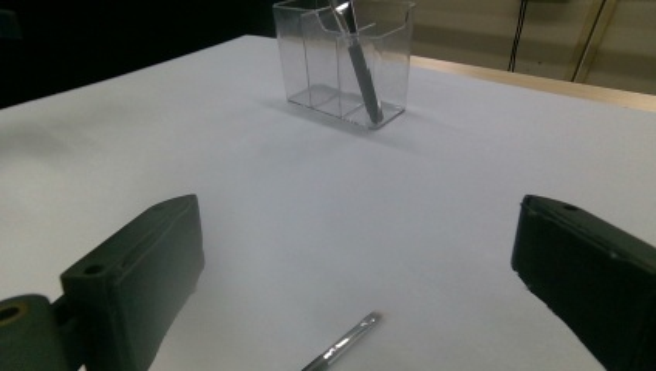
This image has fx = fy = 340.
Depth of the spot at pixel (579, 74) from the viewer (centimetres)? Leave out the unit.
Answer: 122.3
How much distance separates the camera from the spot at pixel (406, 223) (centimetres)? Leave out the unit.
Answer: 22.1
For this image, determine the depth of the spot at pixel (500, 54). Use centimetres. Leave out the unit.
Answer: 133.6
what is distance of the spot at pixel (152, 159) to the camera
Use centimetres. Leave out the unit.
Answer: 30.6
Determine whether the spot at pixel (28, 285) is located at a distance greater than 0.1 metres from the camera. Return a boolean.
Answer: True
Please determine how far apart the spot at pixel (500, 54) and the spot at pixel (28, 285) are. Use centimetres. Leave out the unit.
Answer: 154.5
